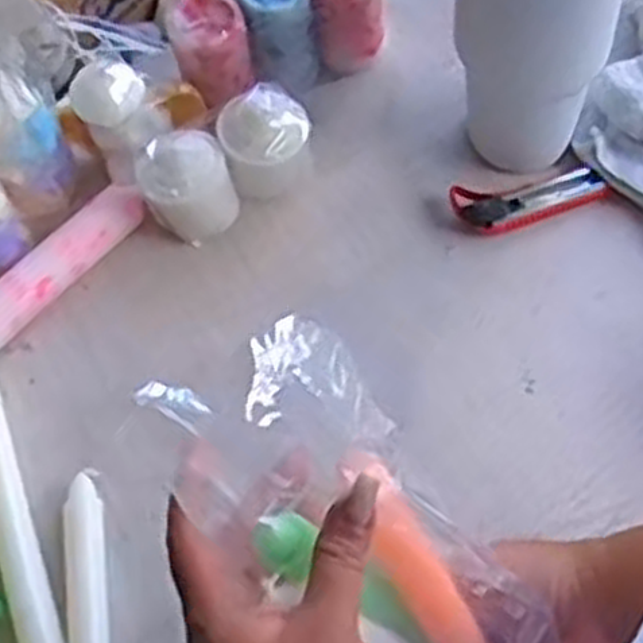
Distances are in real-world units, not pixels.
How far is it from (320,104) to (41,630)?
39.0 centimetres

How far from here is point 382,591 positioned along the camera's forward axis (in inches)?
18.53

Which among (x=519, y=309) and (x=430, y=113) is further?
(x=430, y=113)

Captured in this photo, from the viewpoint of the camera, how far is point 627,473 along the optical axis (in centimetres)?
61.3

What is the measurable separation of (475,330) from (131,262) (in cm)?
23.8

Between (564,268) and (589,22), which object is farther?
(564,268)

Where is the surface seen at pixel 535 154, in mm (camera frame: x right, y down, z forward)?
(150, -116, 696)

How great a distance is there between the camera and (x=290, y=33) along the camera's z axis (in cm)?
69.9

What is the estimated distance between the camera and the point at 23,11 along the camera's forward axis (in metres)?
0.80

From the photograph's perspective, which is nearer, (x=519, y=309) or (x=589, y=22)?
(x=589, y=22)

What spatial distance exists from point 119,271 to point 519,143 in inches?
11.31

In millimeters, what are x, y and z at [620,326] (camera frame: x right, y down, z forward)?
(195, 4, 658)

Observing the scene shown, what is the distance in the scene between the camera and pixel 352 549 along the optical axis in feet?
1.29

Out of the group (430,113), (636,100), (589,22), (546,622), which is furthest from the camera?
(430,113)

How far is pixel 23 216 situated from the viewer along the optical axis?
714 millimetres

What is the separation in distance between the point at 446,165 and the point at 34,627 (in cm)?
38.8

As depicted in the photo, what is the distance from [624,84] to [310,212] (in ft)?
0.79

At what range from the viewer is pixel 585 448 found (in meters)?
0.63

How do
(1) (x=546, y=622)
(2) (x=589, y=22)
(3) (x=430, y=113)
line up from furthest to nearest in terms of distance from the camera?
(3) (x=430, y=113) > (2) (x=589, y=22) > (1) (x=546, y=622)

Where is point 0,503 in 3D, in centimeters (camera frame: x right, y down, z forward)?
(-18.7, 10.4, 64.1)

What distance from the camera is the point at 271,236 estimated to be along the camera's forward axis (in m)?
0.70

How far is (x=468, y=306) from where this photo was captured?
0.68 m

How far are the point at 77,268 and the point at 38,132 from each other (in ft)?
0.30
